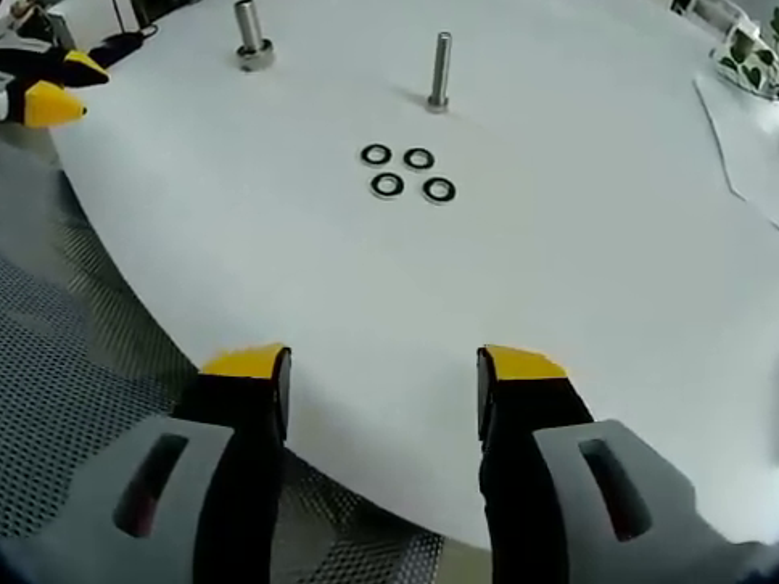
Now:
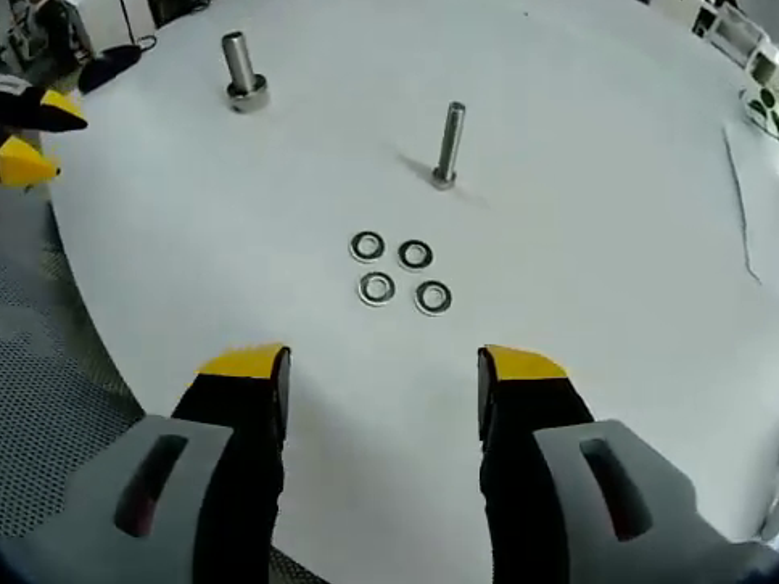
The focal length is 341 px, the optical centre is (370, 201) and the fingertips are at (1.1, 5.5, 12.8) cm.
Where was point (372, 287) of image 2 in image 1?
[382, 185]
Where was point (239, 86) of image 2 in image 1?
[248, 46]
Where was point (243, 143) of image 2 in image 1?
[254, 94]
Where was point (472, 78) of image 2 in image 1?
[456, 35]
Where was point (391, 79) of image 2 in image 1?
[384, 37]
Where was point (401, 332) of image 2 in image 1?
[409, 226]
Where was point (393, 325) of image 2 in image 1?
[402, 217]
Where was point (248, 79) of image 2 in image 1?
[257, 40]
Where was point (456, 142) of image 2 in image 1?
[446, 68]
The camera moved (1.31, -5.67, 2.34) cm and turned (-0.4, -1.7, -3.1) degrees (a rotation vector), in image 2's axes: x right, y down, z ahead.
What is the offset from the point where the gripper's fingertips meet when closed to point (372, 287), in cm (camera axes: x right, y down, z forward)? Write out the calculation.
Same point in image 1: (382, 185)
Lens distortion: small
Corrected for the turn = (382, 185) rotated by (0.4, 1.7, 3.1) degrees = (393, 184)
Parallax in y = 184 - 287 = -103 px
Pixels from centre = 184 - 201 = -17 px
Depth = (focal length * move down - pixels from centre * move ahead) / parallax = (341 * (-5.67) - (-17) * 2.34) / (-103) = (-1933.47 - (-39.78)) / (-103) = -1893.69 / (-103) = 18.4 cm
Right of the camera = (x - centre x) * depth / focal length = (372 - 370) * 18.4 / 341 = 0.1 cm
Down from the camera = (y - centre y) * depth / focal length = (287 - 201) * 18.4 / 341 = 4.6 cm
From the fingertips = (right, down, depth) - fingertips = (0.1, 4.6, 18.4) - (1.1, 5.5, 12.8) = (-1.0, -0.9, 5.6) cm
Would closing now pinch that exact spot? no
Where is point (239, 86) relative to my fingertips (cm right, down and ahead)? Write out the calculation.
Same point in image 1: (248, 46)
Lens distortion: too large to triangulate
Depth by eye: about 26.0 cm
Right of the camera: about -11.1 cm
Down from the camera: about -9.7 cm
From the fingertips = (right, down, depth) - fingertips = (-11.1, -9.7, 26.0) - (1.1, 5.5, 12.8) = (-12.2, -15.2, 13.2) cm
Would closing now pinch that exact spot? no
